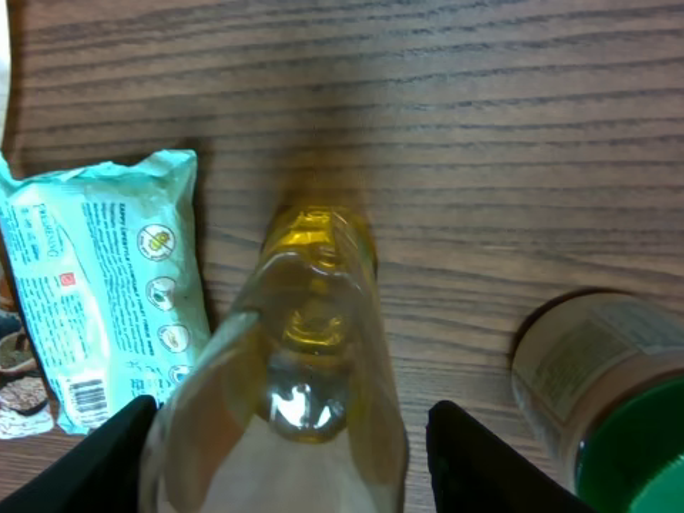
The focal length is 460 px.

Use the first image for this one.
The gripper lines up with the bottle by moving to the right.
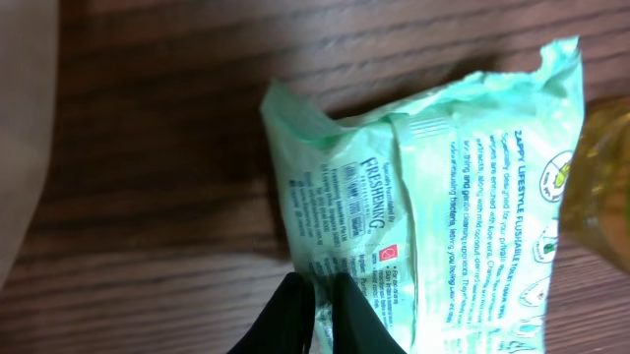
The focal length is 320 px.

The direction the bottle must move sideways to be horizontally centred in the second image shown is left.
